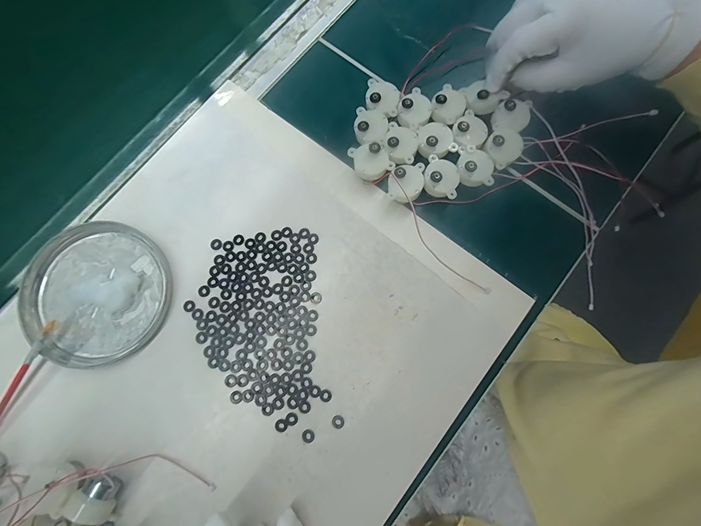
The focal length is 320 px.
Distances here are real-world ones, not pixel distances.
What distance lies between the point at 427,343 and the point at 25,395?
13.73 inches

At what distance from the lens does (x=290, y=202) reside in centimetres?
31.4

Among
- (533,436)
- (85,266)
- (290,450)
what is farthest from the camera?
(85,266)

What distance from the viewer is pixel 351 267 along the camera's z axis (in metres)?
0.30

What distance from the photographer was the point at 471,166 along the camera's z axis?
0.936ft

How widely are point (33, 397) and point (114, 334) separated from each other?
0.243 ft

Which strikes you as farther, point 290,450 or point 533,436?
point 290,450

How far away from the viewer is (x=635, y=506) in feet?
0.58

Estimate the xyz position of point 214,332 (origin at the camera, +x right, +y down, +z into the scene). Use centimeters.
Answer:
(-12.5, 6.4, 29.2)

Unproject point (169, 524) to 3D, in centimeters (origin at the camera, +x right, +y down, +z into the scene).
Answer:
(-15.0, 21.6, 26.4)

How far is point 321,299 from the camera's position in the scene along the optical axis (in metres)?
0.30

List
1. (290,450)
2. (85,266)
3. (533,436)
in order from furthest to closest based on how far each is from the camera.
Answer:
1. (85,266)
2. (290,450)
3. (533,436)

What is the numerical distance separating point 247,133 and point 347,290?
19.0cm

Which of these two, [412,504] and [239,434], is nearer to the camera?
[239,434]

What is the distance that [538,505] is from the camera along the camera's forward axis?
210mm

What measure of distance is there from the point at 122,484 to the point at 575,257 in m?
0.45

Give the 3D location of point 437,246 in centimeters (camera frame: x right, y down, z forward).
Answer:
(8.3, -1.6, 30.4)

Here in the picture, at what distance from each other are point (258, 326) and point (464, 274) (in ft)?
0.64

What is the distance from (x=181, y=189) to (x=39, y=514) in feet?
0.93

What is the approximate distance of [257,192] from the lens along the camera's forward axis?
0.32 m

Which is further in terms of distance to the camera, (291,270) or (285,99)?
(285,99)

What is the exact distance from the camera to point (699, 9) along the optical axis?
226 mm

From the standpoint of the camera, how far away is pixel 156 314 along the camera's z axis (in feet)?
0.97
